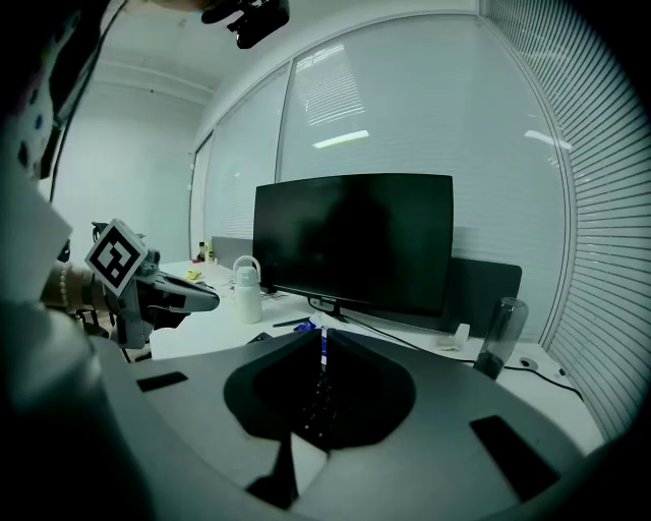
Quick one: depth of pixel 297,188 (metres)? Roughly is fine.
Roughly 0.45 metres from the viewpoint.
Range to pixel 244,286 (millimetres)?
Depth: 436 millimetres.
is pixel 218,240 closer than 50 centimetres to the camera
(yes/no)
no
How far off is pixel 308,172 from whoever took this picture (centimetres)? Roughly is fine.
Pixel 308,172 sits about 67 centimetres away.
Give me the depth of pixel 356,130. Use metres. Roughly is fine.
It's roughly 0.53 metres from the lens.
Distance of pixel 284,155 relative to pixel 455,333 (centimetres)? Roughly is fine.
About 110 centimetres.
